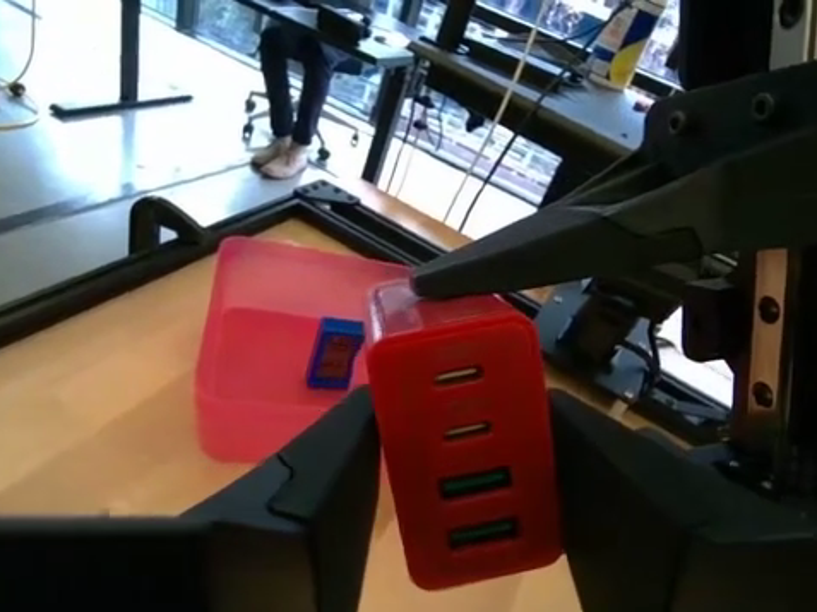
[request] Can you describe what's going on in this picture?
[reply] Dark gripper fingers are around a red item with slots in its face, above a light wooden surface. A translucent pinkish-red container with a small blue and red object inside sits behind it. Further back is a bright room with desks, large windows and someone's legs by a chair.
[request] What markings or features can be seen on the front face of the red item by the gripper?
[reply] Four horizontal slots
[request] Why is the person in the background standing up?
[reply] The person in the background is actually sitting down, not standing.
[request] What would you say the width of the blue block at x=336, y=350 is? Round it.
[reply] 0.03 metres.
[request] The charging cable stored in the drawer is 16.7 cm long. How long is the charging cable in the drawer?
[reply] The charging cable in the drawer is 16.7 cm long.
